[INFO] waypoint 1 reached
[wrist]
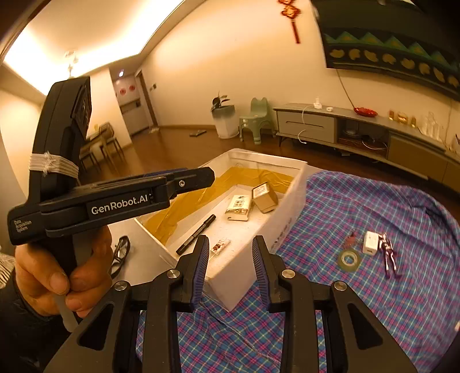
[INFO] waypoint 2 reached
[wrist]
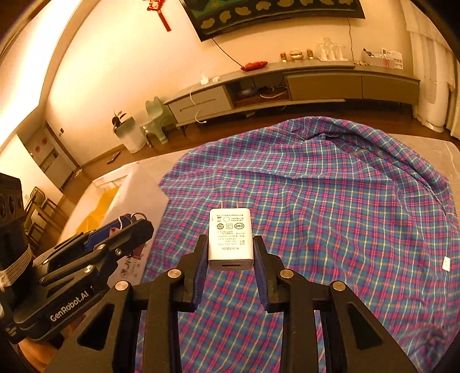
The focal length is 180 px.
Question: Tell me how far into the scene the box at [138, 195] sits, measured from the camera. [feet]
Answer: 1 foot

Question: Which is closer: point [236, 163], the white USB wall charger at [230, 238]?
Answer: the white USB wall charger at [230, 238]

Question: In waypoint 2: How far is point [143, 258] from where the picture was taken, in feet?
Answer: 1 foot

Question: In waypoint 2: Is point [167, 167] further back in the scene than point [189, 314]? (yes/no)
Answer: yes

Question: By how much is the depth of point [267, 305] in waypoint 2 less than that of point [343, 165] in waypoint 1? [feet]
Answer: 4 feet

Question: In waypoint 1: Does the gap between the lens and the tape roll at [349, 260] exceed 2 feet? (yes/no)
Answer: no

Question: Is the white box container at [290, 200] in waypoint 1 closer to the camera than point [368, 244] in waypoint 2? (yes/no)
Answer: no

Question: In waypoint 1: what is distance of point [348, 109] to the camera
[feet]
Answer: 4 feet

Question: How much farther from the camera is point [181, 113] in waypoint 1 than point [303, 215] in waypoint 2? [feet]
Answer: 11 feet

